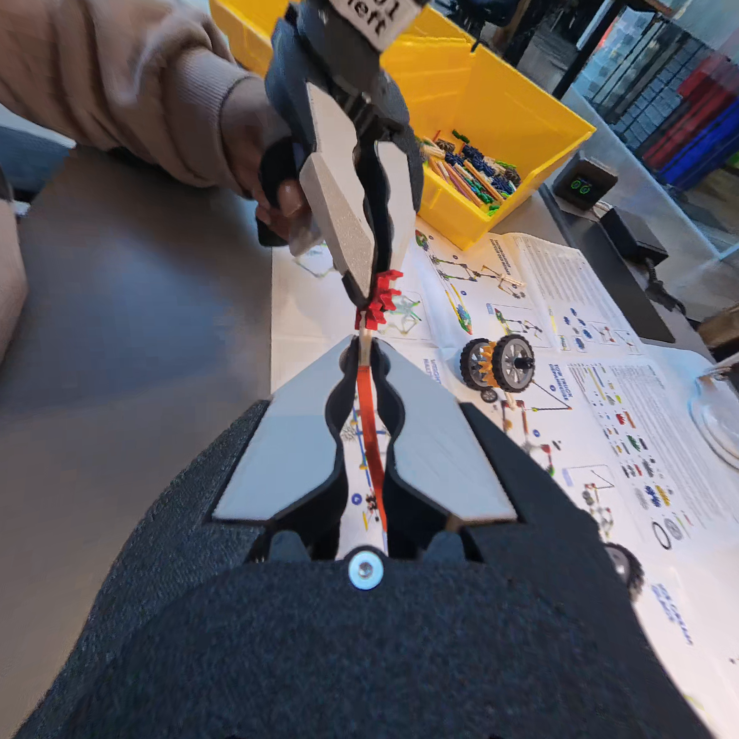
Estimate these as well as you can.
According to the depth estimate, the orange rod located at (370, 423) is 13.1 cm from the camera.
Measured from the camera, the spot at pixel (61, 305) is 19.5 cm away.
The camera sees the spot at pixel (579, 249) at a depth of 46.4 cm.
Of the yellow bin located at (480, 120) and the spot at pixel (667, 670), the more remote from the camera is the yellow bin located at (480, 120).
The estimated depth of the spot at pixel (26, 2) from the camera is 19.0 cm.
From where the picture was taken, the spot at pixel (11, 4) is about 18.9 cm away.
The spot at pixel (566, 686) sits 4.0 cm from the camera.
